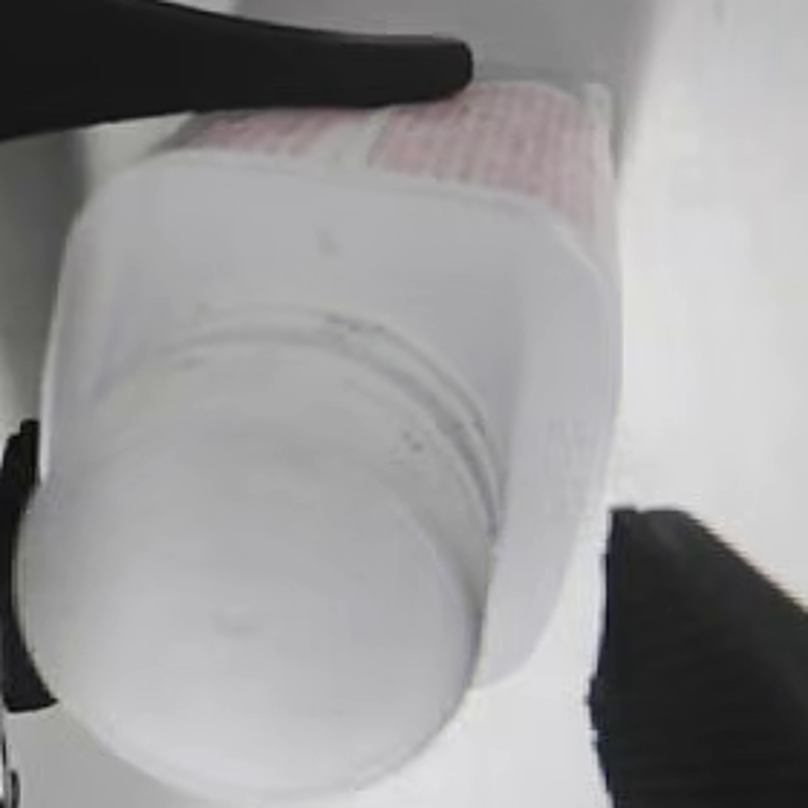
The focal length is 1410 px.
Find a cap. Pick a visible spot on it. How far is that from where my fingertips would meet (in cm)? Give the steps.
Where the fingertips would meet: pixel (255, 619), depth ≈ 12.1 cm
Cap: pixel (246, 590), depth ≈ 11.0 cm
Ahead = object depth - fingertip depth = 11.0 - 12.1 = -1.1 cm
Right of the fingertips ≈ -0.1 cm
Down from the fingertips ≈ -0.5 cm
Total distance = sqrt(ahead^2 + right^2 + down^2) = sqrt((-1.1)^2 + (-0.1)^2 + (-0.5)^2) = 1.2 cm
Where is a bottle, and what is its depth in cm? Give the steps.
Location: (497, 258)
Edge pixels: (41, 393), (603, 473)
Apparent size = sqrt((603 - 41)^2 + (473 - 393)^2) = 568 px
True size ≈ 5.5 cm
Depth = focal length * true size / apparent size = 1410 * 5.5 / 568 = 13.7 cm
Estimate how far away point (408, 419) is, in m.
0.113
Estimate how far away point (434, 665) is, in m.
0.110
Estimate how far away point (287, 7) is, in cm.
21.8
